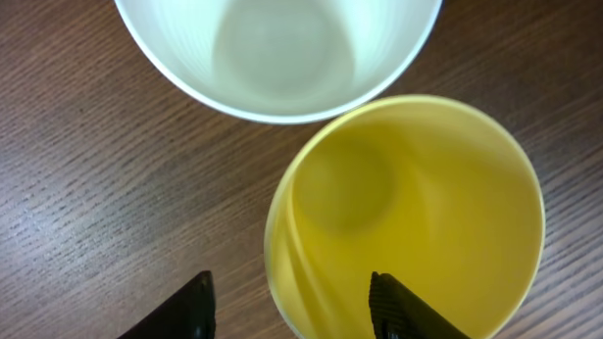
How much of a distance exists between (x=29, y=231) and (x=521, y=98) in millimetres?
265

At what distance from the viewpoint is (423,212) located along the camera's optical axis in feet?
0.466

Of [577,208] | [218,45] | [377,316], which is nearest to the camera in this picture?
[377,316]

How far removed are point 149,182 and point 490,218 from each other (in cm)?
15.1

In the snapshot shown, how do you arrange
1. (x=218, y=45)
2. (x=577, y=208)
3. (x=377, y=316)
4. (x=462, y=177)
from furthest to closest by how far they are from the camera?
(x=577, y=208) → (x=218, y=45) → (x=462, y=177) → (x=377, y=316)

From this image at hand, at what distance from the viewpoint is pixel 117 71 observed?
0.500 feet

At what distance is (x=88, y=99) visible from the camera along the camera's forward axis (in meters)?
0.154

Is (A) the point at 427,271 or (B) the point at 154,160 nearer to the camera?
(A) the point at 427,271

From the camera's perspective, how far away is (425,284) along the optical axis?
0.387 ft

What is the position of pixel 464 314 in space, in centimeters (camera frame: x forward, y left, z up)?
(9.8, -5.1, -4.5)

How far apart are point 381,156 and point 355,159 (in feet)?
0.044

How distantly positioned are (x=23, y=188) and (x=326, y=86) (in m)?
0.160

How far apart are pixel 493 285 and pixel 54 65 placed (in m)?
0.203

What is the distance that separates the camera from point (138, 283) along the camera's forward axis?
0.555 ft

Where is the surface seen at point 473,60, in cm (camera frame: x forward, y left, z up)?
(16.2, -8.8, 5.6)

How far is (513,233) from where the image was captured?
0.306ft

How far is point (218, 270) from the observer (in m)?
0.170

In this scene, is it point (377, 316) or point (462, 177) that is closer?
point (377, 316)

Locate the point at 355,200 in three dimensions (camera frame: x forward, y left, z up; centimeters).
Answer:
(16.6, -2.8, -1.6)

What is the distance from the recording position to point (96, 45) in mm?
150

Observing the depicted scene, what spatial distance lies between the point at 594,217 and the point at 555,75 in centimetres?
8.4

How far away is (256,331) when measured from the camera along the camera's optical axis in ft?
0.581

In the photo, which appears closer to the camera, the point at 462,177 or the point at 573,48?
the point at 462,177
